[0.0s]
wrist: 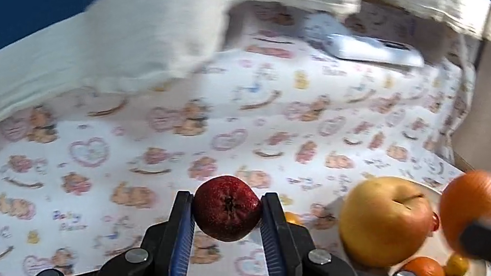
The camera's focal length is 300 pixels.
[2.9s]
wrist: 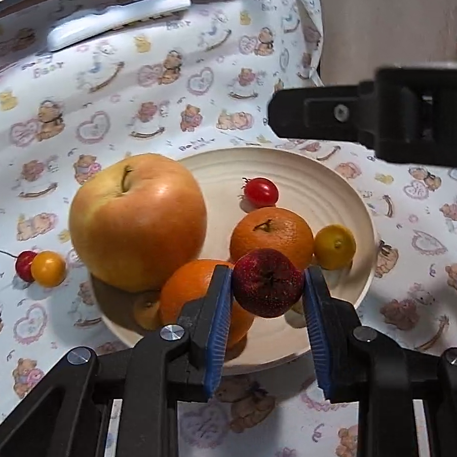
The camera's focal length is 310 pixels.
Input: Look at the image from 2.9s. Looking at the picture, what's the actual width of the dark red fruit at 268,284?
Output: About 3 centimetres
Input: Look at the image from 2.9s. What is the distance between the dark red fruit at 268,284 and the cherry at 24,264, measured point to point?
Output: About 21 centimetres
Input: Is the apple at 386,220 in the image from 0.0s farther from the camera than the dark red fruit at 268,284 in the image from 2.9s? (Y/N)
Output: Y
